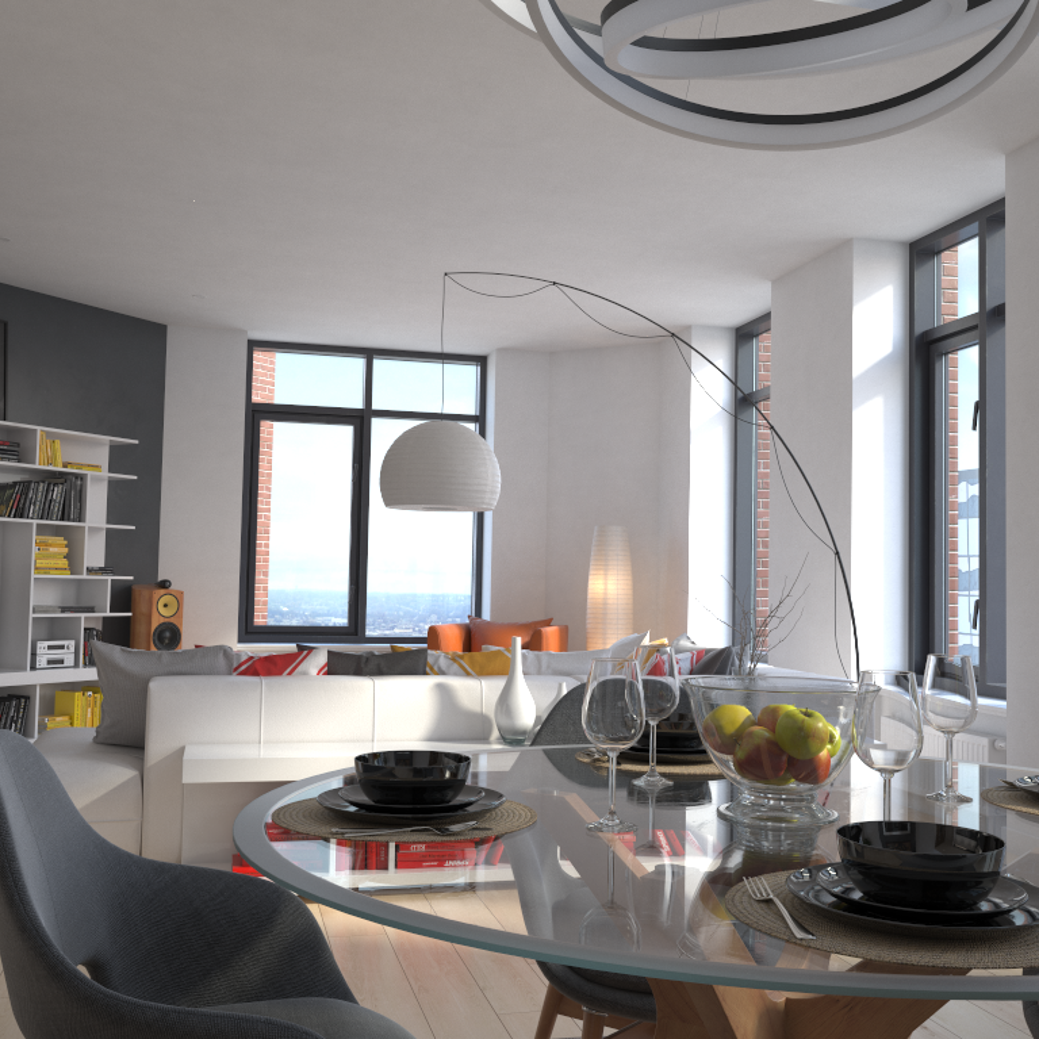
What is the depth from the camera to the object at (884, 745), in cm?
144.2
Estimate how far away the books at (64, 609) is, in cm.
802.7
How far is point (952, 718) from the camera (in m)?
1.81
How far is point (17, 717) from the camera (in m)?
7.55
